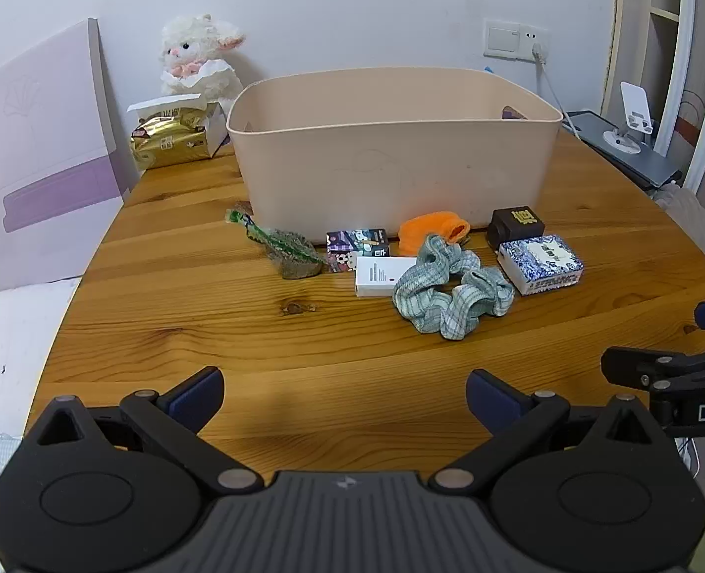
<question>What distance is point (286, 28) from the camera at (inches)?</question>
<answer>22.0in</answer>
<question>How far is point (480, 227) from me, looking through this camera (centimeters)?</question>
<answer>32.3cm</answer>
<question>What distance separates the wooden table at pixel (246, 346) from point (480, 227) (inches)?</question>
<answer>8.9in</answer>
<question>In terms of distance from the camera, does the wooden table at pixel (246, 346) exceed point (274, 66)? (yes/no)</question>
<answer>No</answer>
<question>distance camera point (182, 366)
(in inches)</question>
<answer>9.5in</answer>
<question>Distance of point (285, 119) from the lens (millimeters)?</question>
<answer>402mm</answer>
